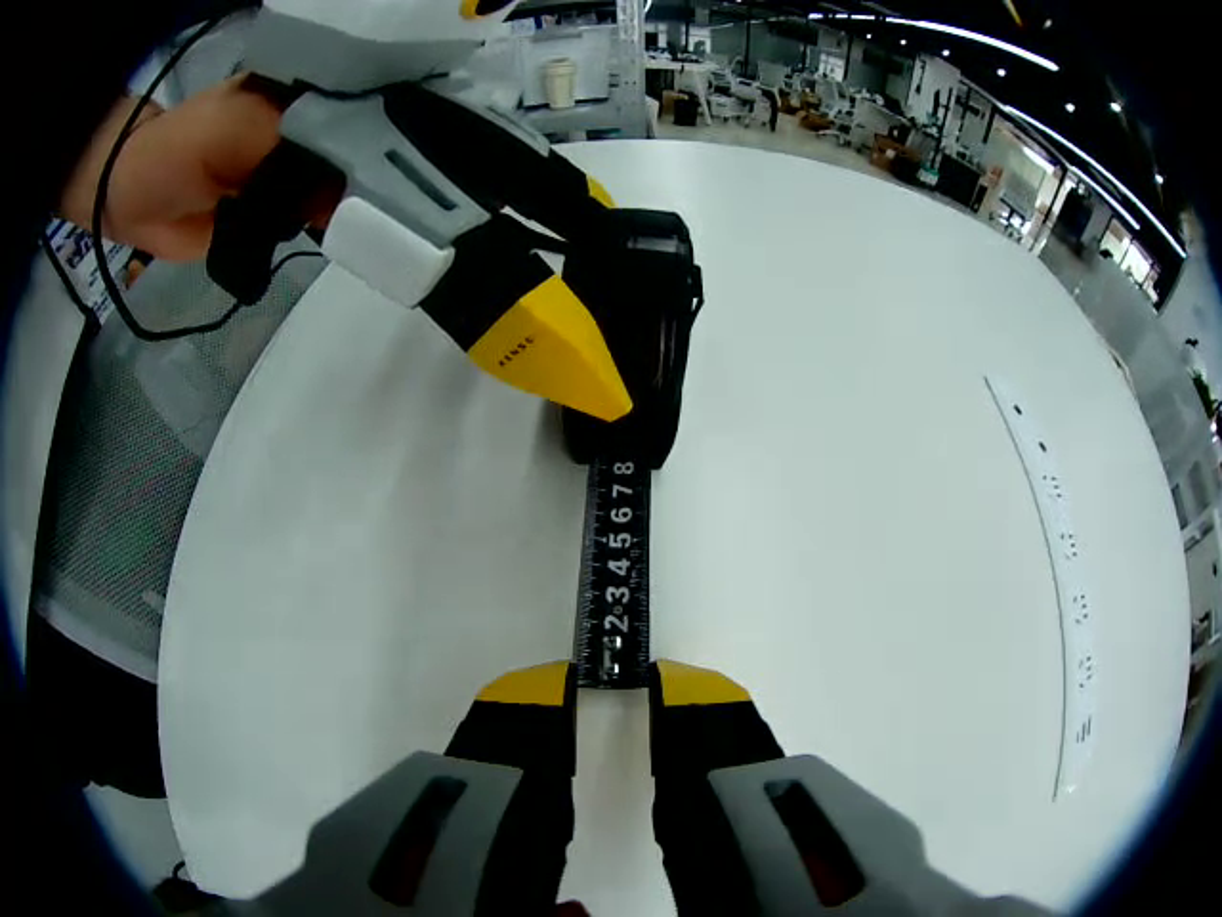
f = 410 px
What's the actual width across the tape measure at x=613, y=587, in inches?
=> About 0.9 in across.
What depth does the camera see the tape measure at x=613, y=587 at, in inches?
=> 5.0 in or so.
